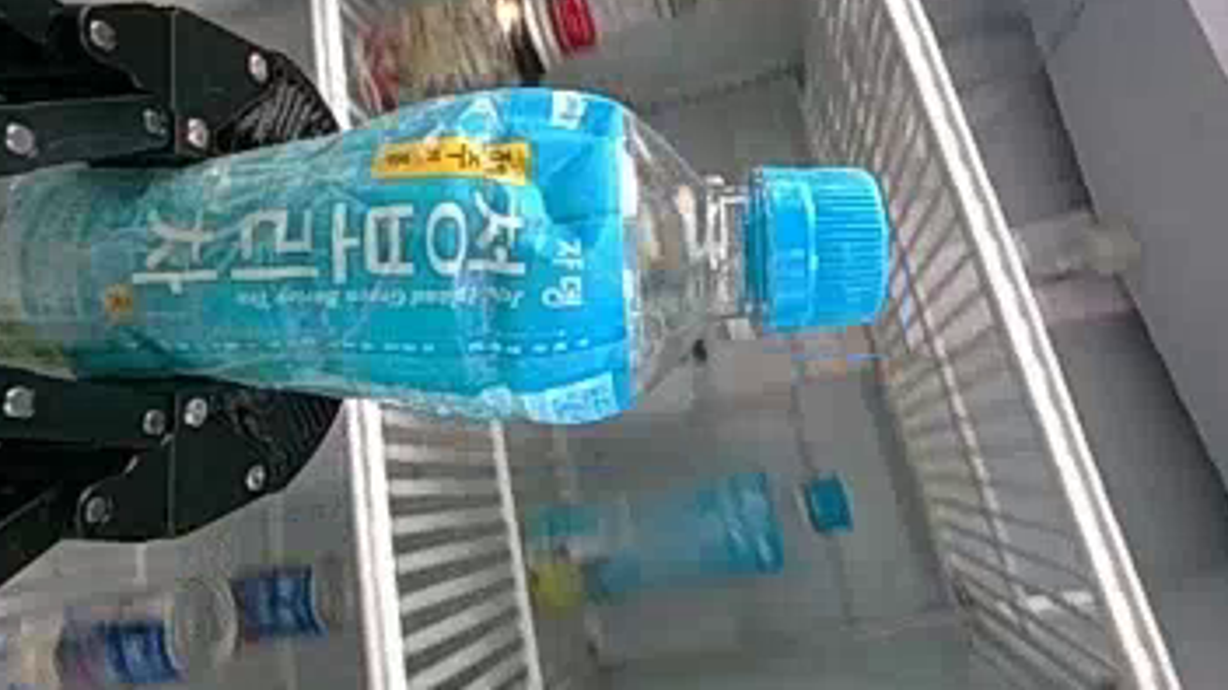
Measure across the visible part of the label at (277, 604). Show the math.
True span ≈ 4.1 cm
Edge pixels: (272, 574), (283, 636)
Apparent span = √((283 − 272)² + (636 − 574)²) = 63 px
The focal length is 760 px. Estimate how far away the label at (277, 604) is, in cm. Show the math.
Distance from the camera = focal length × true span / apparent span = 760 × 4.1 / 63 = 49.5 cm
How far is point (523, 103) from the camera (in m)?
0.127
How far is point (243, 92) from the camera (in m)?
0.152
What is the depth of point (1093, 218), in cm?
60.0
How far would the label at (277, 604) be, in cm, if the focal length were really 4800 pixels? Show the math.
Distance from the camera = focal length × true span / apparent span = 4800 × 4.1 / 63 = 312.4 cm
